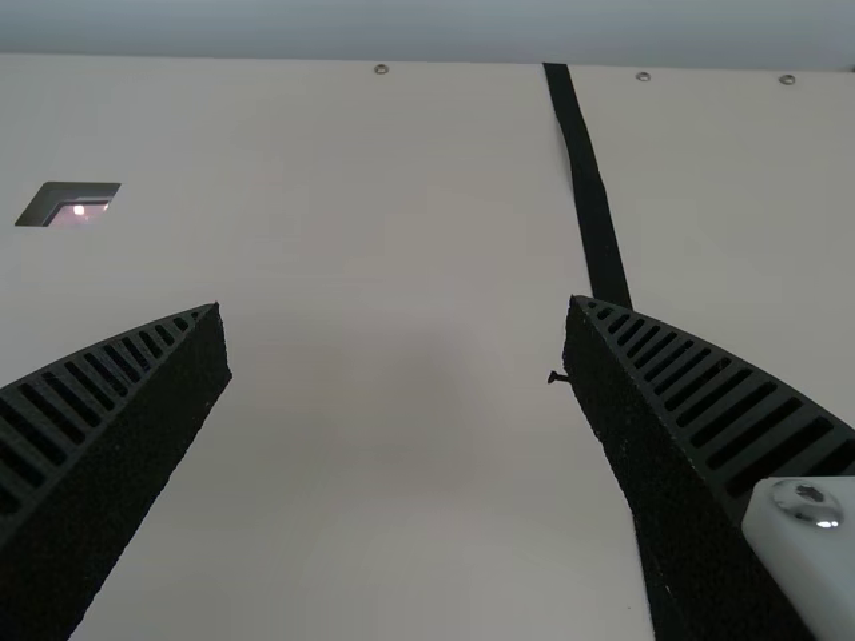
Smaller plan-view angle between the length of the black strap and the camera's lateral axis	89°
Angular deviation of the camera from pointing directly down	36°
